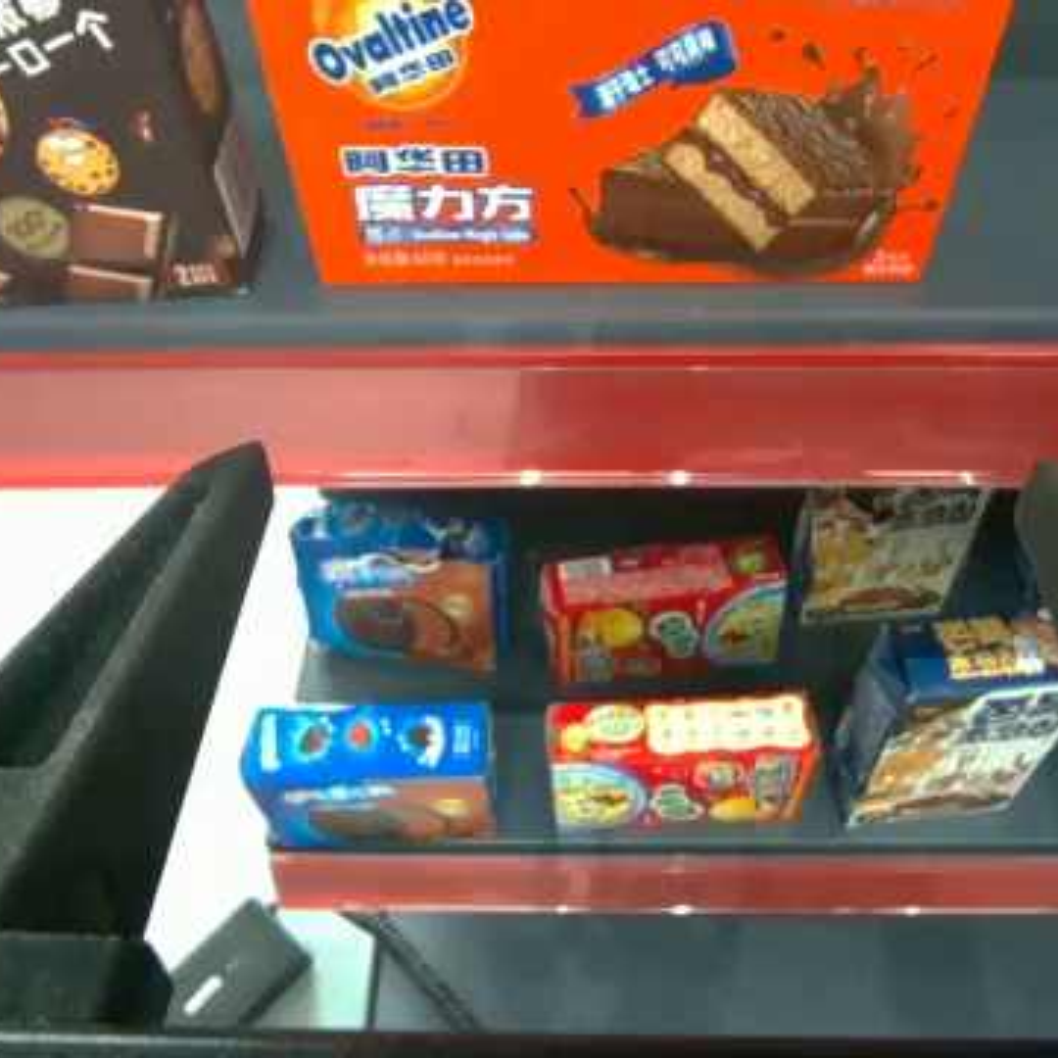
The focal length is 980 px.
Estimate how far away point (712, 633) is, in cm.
59.3
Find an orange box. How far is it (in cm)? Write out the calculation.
Pixel: (598, 142)
Opposite edges: (286, 142), (965, 142)
Size in the image = 965 - 286 = 679 px
Actual size ~ 15.7 cm
Depth = focal length * actual size / size in the image = 980 * 15.7 / 679 = 22.7 cm
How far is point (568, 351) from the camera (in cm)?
24.5
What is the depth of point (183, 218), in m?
0.24
